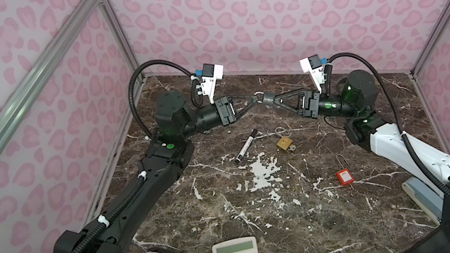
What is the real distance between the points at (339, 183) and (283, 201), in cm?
18.8
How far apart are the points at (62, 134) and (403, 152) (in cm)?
87.4
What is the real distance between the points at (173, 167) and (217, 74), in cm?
22.0
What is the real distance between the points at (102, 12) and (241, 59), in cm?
52.2
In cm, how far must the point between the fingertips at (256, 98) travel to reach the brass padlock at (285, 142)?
35.9
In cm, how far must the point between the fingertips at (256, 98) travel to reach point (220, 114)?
10.7
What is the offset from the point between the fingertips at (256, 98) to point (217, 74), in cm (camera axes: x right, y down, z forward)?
-8.7, -5.5, -3.2
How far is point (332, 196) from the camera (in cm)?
89.1
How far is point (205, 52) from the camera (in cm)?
117.9
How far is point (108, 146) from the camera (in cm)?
105.1
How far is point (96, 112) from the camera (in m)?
0.985
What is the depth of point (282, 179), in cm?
93.2
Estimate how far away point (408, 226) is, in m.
0.835
